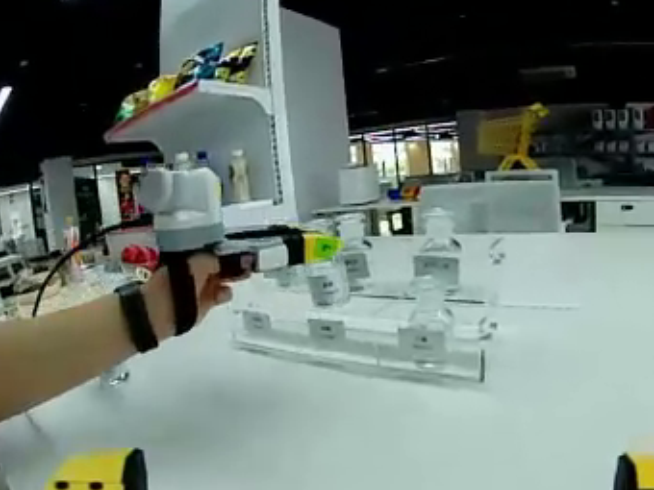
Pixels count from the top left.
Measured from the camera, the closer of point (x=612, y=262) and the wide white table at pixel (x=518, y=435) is the wide white table at pixel (x=518, y=435).
